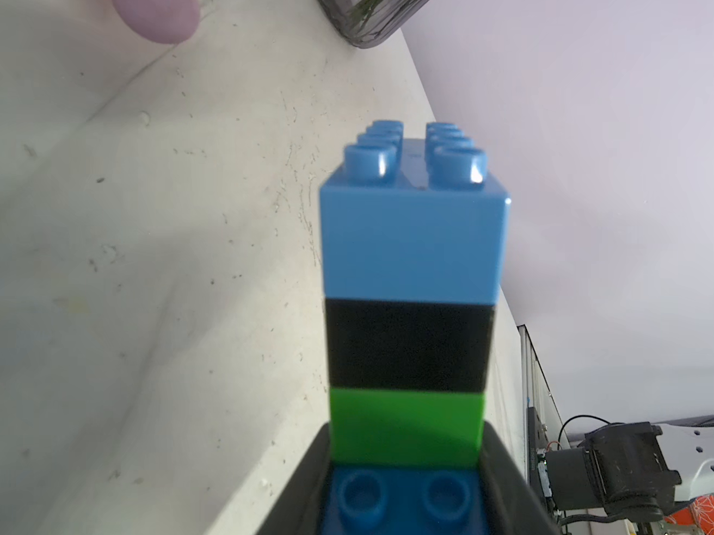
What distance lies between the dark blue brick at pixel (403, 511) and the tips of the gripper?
Approximately 23 millimeters
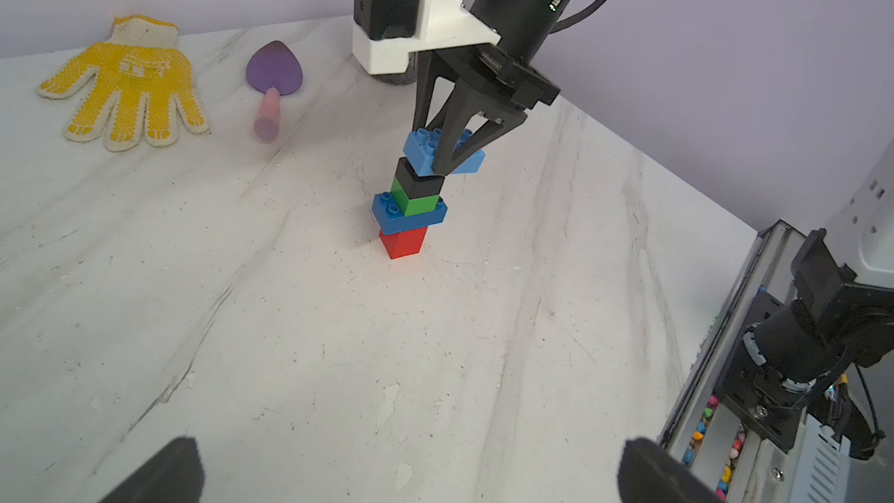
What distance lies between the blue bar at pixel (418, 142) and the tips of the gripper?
Approximately 276 millimeters
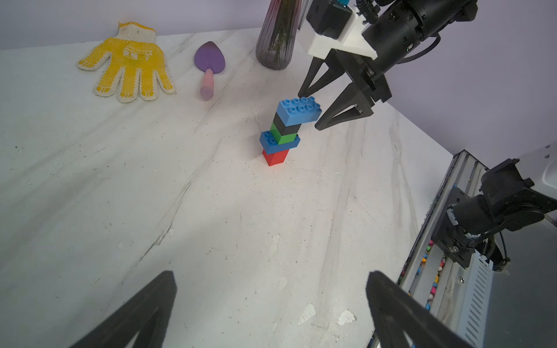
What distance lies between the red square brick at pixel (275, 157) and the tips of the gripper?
Approximately 265 millimeters
